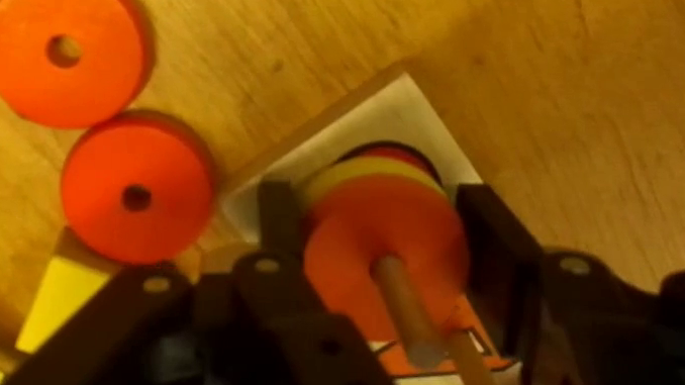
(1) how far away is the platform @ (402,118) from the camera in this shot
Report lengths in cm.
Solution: 17.1 centimeters
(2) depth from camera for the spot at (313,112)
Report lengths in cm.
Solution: 17.8 centimeters
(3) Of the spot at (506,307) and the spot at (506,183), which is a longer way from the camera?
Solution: the spot at (506,183)
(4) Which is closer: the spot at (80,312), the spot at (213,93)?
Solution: the spot at (80,312)
